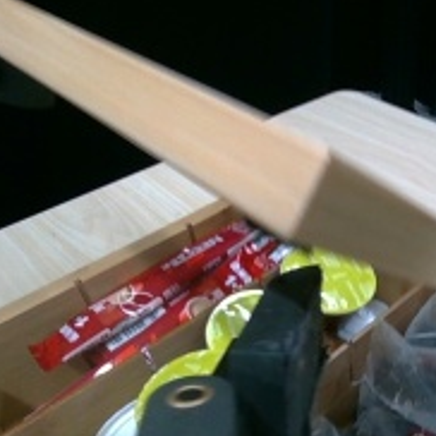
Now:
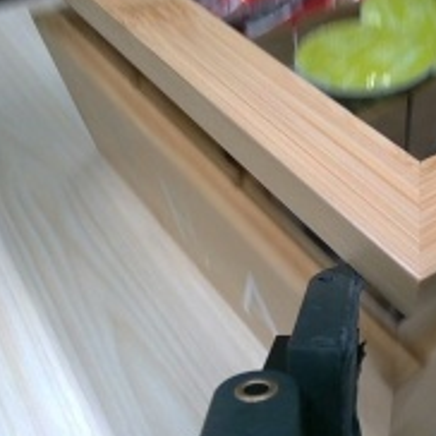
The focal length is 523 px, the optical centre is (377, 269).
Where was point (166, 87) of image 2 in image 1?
out of view
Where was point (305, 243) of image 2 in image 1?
out of view
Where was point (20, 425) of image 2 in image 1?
out of view
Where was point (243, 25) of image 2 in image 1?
[103, 344]
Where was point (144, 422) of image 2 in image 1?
out of view
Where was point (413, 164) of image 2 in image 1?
out of view
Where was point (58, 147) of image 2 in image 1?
out of view
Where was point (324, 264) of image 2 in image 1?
out of view
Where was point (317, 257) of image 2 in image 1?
out of view
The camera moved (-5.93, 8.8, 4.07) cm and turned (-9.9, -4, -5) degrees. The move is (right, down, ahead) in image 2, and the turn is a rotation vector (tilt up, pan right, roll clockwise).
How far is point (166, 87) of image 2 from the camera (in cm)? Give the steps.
Same point in image 1: out of view, so can't triangulate
Estimated depth ≈ 15.6 cm
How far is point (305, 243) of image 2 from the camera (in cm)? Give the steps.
Same point in image 1: out of view, so can't triangulate
Estimated depth ≈ 12.7 cm
